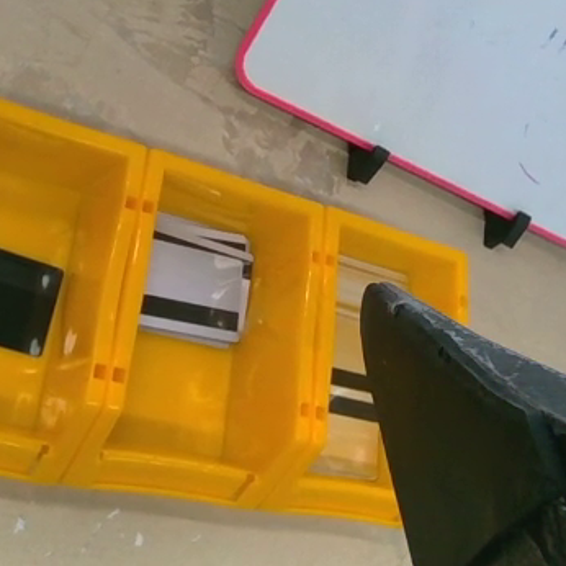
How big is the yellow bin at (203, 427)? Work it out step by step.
Actual size: about 18.0 cm
Opposite edges: (178, 496), (259, 186)
Apparent size = sqrt((259 - 178)^2 + (496 - 186)^2) = 320 px
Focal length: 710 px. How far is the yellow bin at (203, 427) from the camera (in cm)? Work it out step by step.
Depth = focal length * actual size / apparent size = 710 * 18.0 / 320 = 39.9 cm
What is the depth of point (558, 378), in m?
0.093
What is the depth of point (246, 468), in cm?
40.6
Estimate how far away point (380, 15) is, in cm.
48.9
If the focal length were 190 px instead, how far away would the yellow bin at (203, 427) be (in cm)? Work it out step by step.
Depth = focal length * actual size / apparent size = 190 * 18.0 / 320 = 10.7 cm
